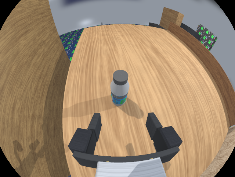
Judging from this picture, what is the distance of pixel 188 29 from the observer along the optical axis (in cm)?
102.1

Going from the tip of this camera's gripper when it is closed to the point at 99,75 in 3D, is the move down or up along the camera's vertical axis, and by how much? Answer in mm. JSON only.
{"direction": "up", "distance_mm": 93}

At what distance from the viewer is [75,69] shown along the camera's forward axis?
0.33 meters

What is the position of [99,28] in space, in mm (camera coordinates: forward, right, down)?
(597, -163, -544)

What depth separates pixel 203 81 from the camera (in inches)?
12.59

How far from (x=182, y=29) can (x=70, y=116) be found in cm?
121.0

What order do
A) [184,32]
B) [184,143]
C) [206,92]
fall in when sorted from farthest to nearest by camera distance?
[184,32]
[206,92]
[184,143]

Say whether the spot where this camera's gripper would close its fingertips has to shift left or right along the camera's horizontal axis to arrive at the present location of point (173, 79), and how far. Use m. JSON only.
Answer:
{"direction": "right", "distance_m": 0.248}

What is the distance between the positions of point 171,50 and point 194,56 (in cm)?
33.8

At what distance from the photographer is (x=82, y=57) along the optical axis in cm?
36.8

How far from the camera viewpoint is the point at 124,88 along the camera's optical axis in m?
0.17

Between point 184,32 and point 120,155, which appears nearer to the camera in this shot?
point 120,155

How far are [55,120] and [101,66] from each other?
0.58m

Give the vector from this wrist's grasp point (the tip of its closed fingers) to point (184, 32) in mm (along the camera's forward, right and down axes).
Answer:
(420, 733, -674)

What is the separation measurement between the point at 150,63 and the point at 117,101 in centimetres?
25.3

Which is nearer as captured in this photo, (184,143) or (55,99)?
(184,143)

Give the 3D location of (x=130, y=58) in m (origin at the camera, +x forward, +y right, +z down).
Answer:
(0.365, 0.060, -0.142)

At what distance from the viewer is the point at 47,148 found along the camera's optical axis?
290 millimetres

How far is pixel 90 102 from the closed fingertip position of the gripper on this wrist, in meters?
0.17

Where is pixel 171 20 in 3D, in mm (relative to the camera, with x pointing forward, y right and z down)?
(996, 1117, -1390)

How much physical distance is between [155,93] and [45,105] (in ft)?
2.23

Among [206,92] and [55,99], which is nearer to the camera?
[206,92]

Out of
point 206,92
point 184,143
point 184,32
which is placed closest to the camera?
point 184,143

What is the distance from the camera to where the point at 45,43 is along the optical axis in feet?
1.33

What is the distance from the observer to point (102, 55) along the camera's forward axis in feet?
1.22

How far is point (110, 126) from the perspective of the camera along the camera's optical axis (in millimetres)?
216

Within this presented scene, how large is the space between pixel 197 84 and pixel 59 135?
1.04 metres
